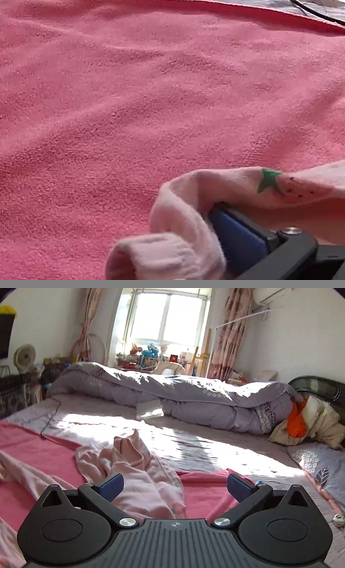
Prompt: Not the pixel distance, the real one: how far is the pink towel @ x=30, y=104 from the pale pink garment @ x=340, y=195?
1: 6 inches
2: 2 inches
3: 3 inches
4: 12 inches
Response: 1: 6 inches

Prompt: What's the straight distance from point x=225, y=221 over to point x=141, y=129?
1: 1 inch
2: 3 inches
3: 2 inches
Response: 2: 3 inches

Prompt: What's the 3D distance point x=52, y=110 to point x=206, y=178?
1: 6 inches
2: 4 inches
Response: 2: 4 inches

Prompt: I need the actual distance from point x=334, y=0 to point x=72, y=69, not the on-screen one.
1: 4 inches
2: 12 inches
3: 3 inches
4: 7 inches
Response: 2: 12 inches

